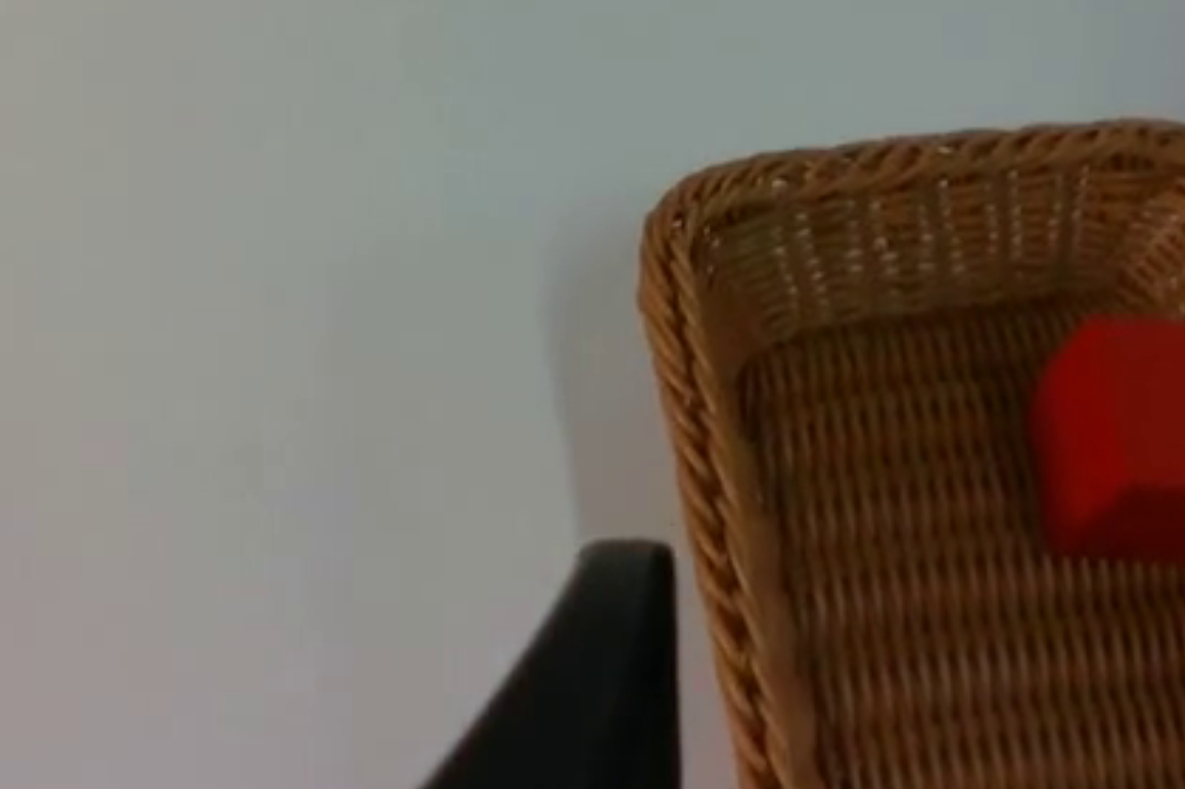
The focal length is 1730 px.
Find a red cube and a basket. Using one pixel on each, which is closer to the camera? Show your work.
Red cube: pixel (1158, 448), depth ≈ 44.7 cm
Basket: pixel (858, 306), depth ≈ 51.7 cm
Comparison: 44.7 < 51.7
Closer: red cube
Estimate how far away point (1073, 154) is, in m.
0.50
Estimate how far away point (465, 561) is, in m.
0.48
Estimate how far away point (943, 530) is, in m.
0.49
